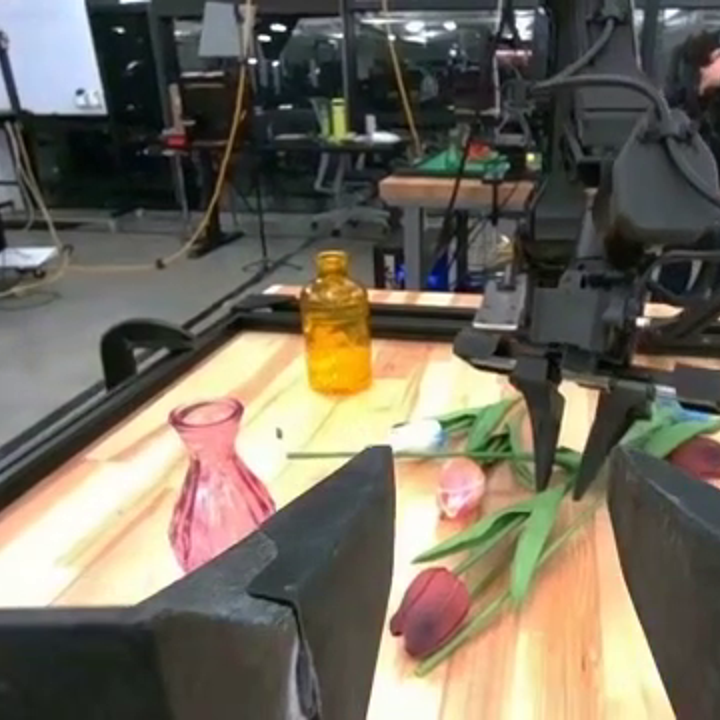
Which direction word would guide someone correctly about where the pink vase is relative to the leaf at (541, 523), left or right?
left
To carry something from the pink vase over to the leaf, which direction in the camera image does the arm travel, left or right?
right
